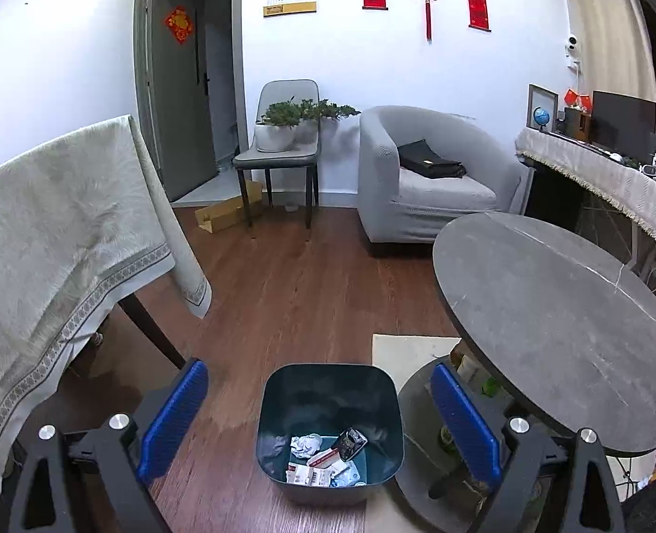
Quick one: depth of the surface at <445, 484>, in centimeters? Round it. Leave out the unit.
35
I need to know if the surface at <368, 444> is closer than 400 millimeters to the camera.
Nope.
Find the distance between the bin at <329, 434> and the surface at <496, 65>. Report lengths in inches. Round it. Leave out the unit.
79
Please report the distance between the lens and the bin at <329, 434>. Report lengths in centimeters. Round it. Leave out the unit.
62
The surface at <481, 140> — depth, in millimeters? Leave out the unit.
1195
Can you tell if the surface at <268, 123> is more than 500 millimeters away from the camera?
Yep.
